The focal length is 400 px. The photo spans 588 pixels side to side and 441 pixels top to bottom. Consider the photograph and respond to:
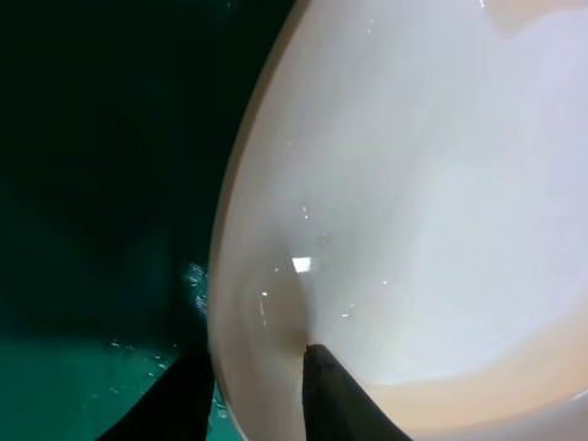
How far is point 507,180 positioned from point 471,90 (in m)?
0.028

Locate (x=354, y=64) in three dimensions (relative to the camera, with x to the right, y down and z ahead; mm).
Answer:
(11, -30, 77)

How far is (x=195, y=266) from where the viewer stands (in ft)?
0.280

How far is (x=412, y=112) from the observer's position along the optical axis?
3.38 inches

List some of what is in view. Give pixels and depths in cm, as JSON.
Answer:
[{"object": "plate", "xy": [452, 210], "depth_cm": 10.1}]

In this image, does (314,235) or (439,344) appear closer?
(314,235)

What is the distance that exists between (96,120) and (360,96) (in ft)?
0.165

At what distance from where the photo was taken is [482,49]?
0.084 meters

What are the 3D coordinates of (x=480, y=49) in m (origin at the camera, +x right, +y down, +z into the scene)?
(0.038, -0.035, 0.084)

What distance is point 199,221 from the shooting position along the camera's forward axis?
0.081 m

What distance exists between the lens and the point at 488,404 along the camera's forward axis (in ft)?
0.463

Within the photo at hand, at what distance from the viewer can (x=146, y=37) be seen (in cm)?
6.4

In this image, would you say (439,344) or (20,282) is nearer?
(20,282)

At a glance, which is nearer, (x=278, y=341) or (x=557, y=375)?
(x=278, y=341)

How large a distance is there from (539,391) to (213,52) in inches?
6.26

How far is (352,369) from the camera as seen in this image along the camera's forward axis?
11.0 centimetres

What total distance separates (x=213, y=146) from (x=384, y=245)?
4.8 cm

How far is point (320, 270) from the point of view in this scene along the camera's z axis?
0.093m
